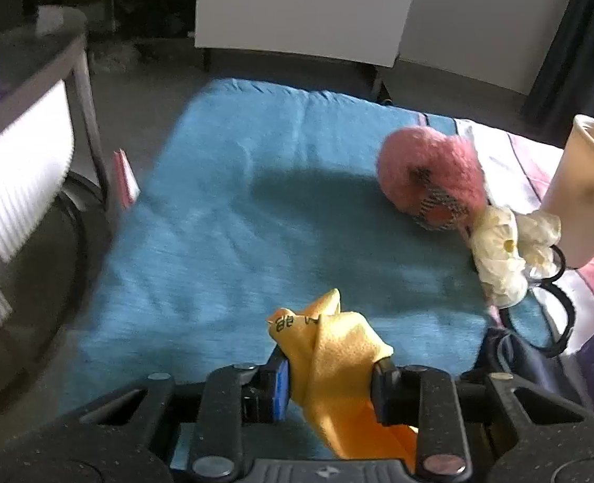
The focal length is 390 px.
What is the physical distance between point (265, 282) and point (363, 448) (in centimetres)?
12.2

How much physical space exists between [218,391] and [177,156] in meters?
0.251

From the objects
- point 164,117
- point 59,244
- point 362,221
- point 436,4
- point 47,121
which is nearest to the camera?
point 362,221

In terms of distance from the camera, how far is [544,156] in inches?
15.06

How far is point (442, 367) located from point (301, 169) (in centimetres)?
18.2

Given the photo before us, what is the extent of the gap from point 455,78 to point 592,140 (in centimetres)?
152.9

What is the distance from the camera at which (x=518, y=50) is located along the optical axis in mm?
1373

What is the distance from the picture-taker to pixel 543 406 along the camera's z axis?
0.235 feet

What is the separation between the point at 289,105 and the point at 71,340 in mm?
509

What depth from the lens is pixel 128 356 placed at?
177 mm

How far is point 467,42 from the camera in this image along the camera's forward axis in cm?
139.2

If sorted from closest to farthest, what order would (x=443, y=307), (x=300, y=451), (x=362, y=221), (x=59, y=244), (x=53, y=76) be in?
(x=300, y=451) < (x=443, y=307) < (x=362, y=221) < (x=53, y=76) < (x=59, y=244)

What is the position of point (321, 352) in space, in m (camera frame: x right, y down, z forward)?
(0.007, 0.035, 0.119)

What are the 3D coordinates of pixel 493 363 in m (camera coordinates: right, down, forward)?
(0.086, 0.053, 0.150)

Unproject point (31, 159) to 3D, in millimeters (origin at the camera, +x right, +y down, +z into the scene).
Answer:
(-335, -106, 400)

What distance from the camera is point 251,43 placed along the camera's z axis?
1036 millimetres

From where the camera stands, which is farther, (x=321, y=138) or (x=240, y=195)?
(x=321, y=138)

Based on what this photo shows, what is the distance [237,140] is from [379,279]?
0.571 ft

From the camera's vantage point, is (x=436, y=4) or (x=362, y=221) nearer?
(x=362, y=221)

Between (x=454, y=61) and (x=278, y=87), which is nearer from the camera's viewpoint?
(x=278, y=87)

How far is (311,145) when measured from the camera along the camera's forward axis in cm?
33.4

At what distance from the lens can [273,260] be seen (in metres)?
0.234

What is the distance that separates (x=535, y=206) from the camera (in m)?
0.314
